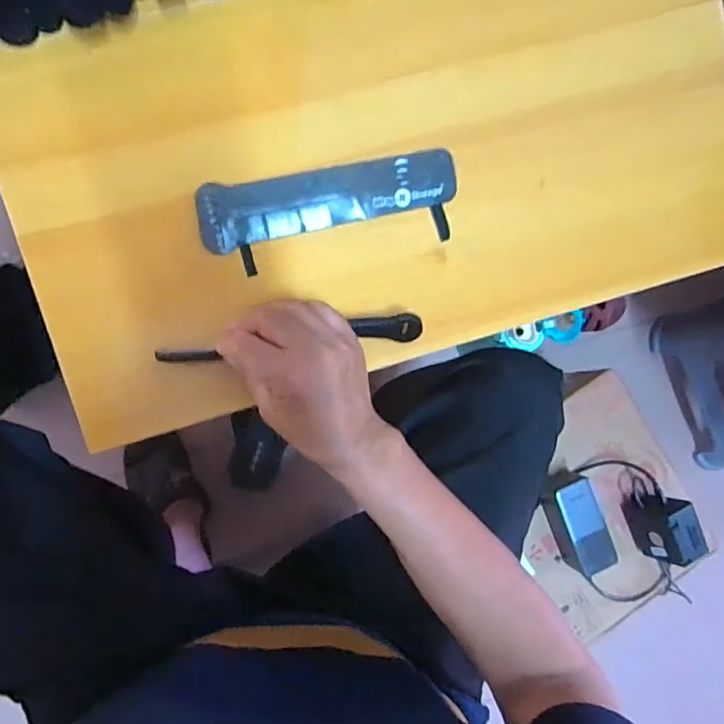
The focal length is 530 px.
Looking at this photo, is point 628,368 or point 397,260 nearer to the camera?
point 397,260

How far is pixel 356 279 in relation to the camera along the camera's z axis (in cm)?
43.5

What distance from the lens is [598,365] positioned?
106.7cm

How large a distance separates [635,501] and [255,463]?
0.581 meters

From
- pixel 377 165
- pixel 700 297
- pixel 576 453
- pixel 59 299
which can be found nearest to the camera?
pixel 59 299

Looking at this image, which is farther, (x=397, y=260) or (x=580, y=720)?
(x=397, y=260)

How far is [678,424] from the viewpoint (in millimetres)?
1030

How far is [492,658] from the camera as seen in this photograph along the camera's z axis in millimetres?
360

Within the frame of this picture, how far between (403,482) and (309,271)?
17.9 cm

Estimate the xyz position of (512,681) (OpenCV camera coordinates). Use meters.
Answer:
(0.107, 0.228, 0.352)

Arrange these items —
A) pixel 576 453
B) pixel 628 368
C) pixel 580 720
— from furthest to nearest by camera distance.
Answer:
pixel 628 368
pixel 576 453
pixel 580 720

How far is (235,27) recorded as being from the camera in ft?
1.442

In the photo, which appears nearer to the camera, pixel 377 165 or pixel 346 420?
pixel 346 420

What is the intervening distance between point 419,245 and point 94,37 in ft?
0.930

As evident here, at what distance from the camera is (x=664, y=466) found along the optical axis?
0.745 m

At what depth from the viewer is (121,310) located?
0.400 meters

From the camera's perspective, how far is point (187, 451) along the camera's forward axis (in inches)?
33.46

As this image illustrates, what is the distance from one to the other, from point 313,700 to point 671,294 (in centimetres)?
93.1

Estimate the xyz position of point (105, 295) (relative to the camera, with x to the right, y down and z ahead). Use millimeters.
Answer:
(-189, -46, 396)

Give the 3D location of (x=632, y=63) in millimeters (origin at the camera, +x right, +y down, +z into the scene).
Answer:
(226, -245, 484)

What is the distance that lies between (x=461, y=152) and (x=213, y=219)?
20.6 centimetres

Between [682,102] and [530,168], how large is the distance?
137mm

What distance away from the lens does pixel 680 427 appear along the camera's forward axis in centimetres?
103.0
